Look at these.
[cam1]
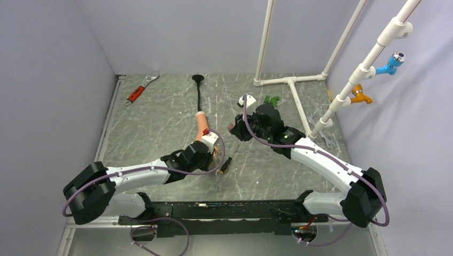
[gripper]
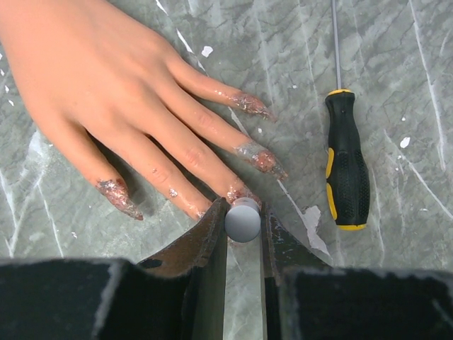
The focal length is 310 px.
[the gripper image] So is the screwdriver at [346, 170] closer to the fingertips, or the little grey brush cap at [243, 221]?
The closer one is the little grey brush cap.
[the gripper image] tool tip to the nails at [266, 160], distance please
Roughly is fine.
approx 38 mm
